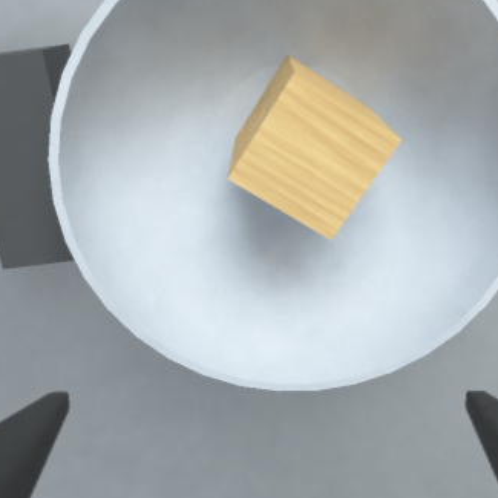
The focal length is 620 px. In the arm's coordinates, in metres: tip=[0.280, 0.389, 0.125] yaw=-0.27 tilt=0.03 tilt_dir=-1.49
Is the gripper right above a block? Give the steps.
Block: pixel (310, 149)
Going straight down, the gripper lands at: (264, 163)
Error right in the image ~ 0.013 m
Error up in the image ~ 0.019 m
Image right, in the arm's axes = (cos(yaw), sin(yaw)) = (cos(-0.27), sin(-0.27)) = (0.964, -0.267)
Image up, in the arm's axes = (-sin(yaw), cos(yaw)) = (0.267, 0.964)
Move = error right * image right + error up * image up = 0.013 * (0.964, -0.267) + 0.019 * (0.267, 0.964) = (0.018, 0.015) m
Goal = tip + move = (0.280, 0.389) + (0.018, 0.015) = (0.298, 0.404) m
Length of the move = sqrt(0.018**2 + 0.015**2) = 0.023 m
Lined up (within 0.02 m)? 0.023 >= 0.02, so no
